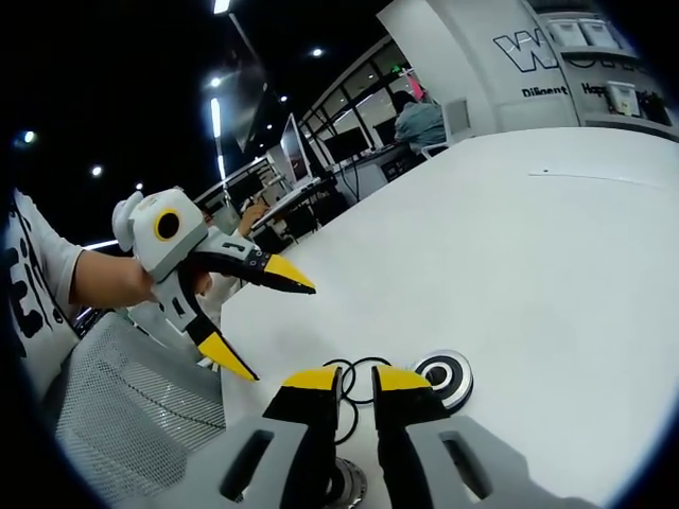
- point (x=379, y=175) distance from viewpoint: 197.9 centimeters
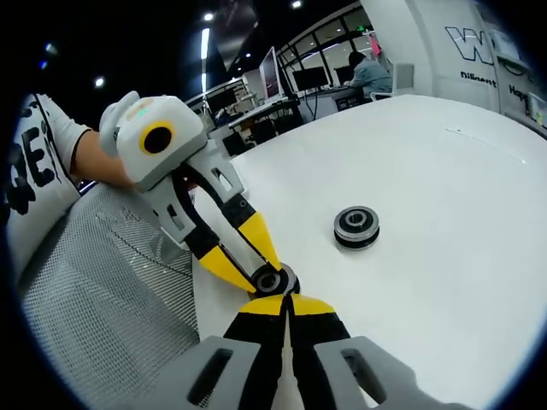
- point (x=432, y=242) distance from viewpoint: 11.6 centimeters
